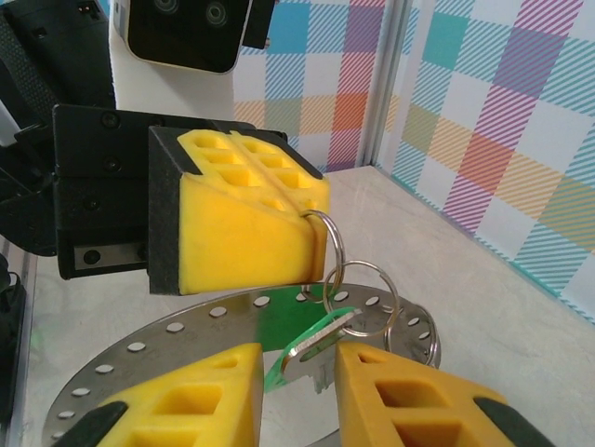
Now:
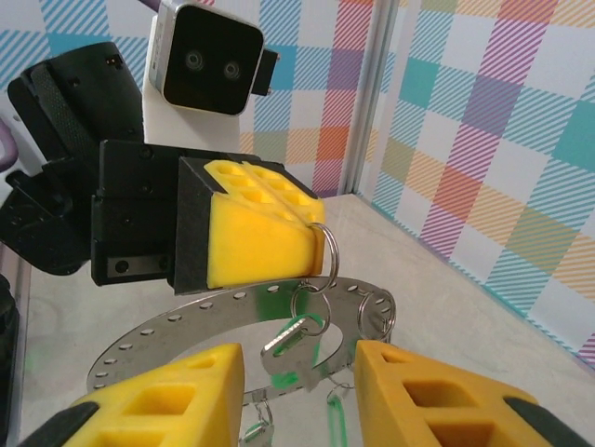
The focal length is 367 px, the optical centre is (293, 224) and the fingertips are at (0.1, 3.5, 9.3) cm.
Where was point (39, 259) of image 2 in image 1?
[20, 238]
